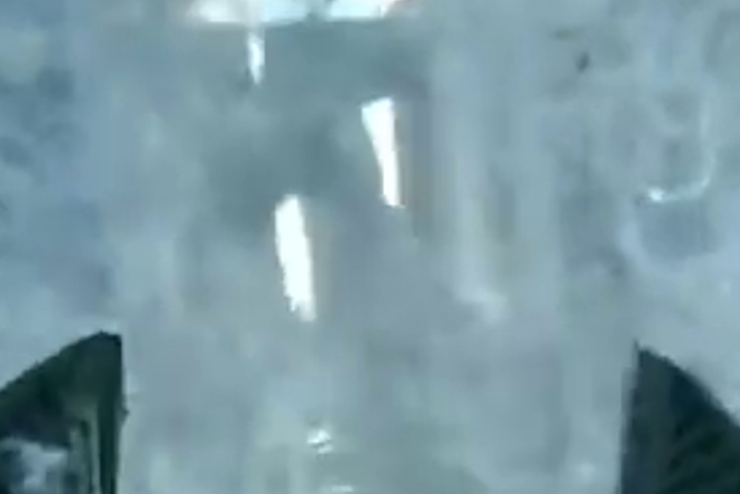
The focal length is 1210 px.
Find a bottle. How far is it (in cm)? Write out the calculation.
Pixel: (368, 271)
Opposite edges: (115, 245), (598, 189)
Size in pixels = sqrt((598 - 115)^2 + (245 - 189)^2) = 486 px
Actual size: about 5.4 cm
Depth = focal length * actual size / size in pixels = 1210 * 5.4 / 486 = 13.4 cm
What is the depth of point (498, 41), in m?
0.127
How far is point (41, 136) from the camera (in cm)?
13.2
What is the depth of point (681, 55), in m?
0.127
